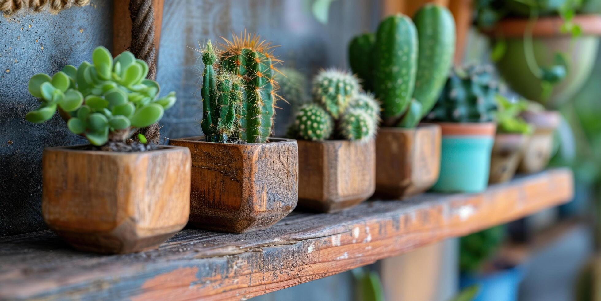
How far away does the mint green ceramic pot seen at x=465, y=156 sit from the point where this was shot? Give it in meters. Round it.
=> Roughly 0.83 m.
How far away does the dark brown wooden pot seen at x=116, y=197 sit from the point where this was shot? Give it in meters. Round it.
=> Roughly 0.47 m.
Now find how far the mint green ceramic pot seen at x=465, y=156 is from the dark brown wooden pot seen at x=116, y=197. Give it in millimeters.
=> Best guess: 480 mm.
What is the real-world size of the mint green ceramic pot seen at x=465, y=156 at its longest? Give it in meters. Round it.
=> Best guess, 0.08 m.
